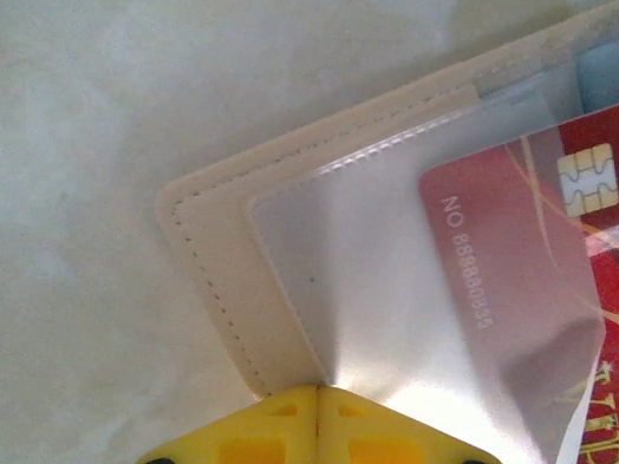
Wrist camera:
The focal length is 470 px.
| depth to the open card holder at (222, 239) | 85 mm |
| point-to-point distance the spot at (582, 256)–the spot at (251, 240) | 60 mm |
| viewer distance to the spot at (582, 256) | 82 mm |
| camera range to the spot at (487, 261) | 84 mm |
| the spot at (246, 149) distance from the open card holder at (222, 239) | 17 mm |
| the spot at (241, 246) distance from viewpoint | 85 mm |
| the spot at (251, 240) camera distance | 85 mm |
